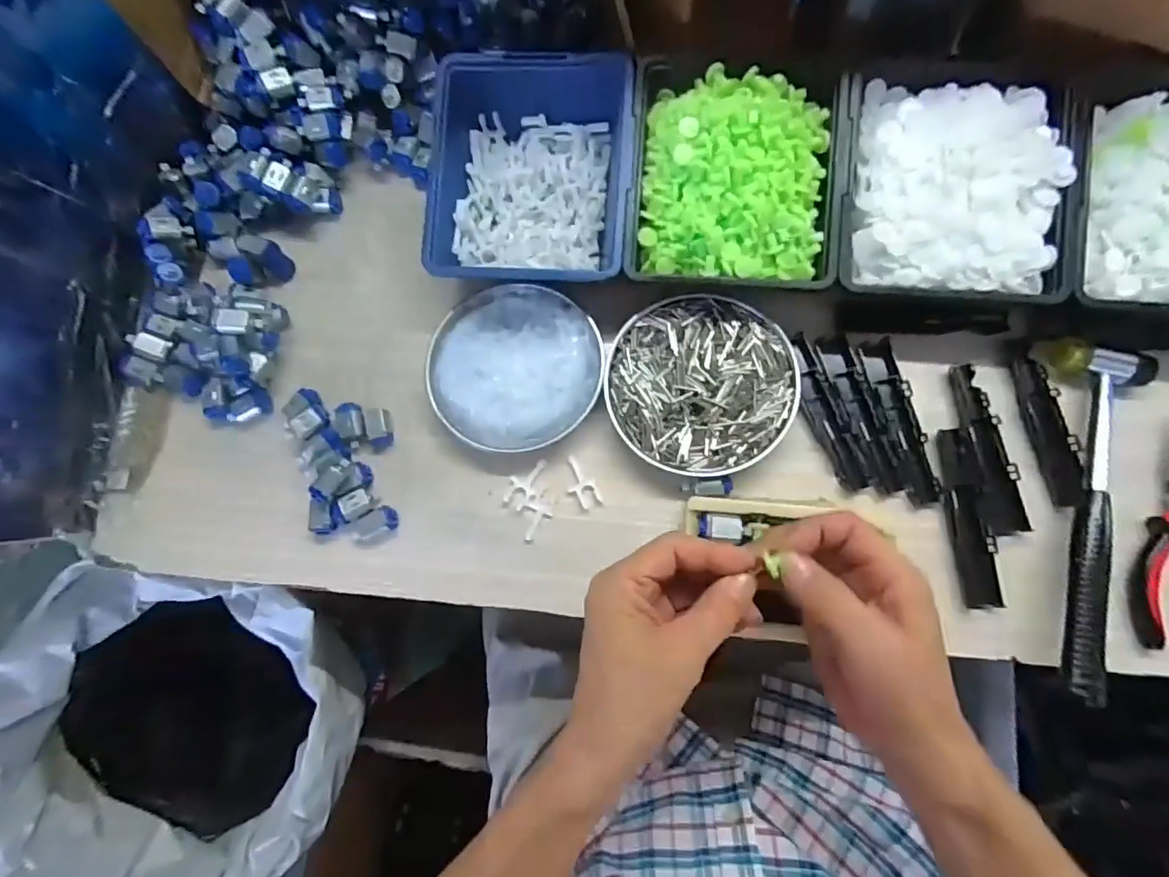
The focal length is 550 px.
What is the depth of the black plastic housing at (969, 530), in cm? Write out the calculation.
Endpoints: (948, 429), (987, 610)
True span ≈ 12.6 cm
Apparent span = √((987 - 948)² + (610 - 429)²) = 185 px
Depth = focal length · true span / apparent span = 550 · 12.6 / 185 = 37.5 cm
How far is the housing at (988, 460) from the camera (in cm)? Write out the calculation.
Endpoints: (963, 363), (1012, 534)
True span ≈ 12.4 cm
Apparent span = √((1012 - 963)² + (534 - 363)²) = 178 px
Depth = focal length · true span / apparent span = 550 · 12.4 / 178 = 38.3 cm
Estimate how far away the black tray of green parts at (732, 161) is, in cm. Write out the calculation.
Endpoints: (720, 63), (720, 282)
True span ≈ 15.6 cm
Apparent span = 282 - 63 = 219 px
Depth = focal length · true span / apparent span = 550 · 15.6 / 219 = 39.2 cm
